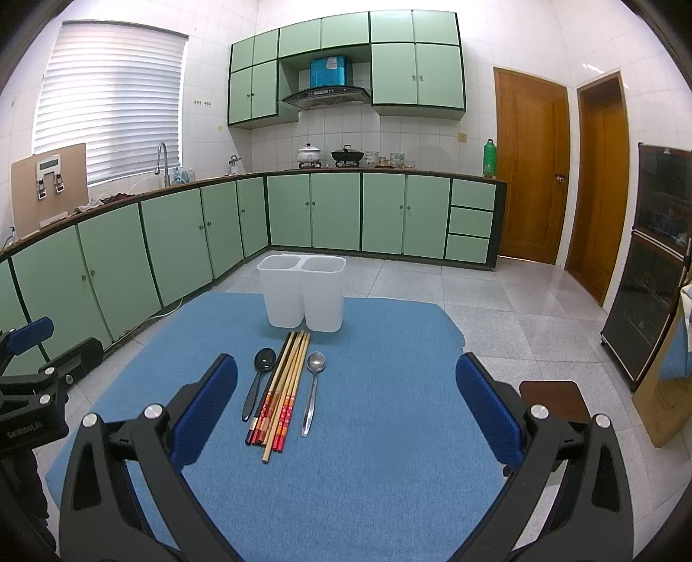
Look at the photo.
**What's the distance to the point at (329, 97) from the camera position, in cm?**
200.7 centimetres

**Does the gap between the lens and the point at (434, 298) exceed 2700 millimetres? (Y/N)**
N

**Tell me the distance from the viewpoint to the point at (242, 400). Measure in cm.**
32.3 centimetres

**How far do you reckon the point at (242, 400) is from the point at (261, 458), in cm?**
10.0 centimetres

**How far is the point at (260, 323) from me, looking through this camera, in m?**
0.499 metres

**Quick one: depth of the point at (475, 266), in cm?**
207.5 centimetres

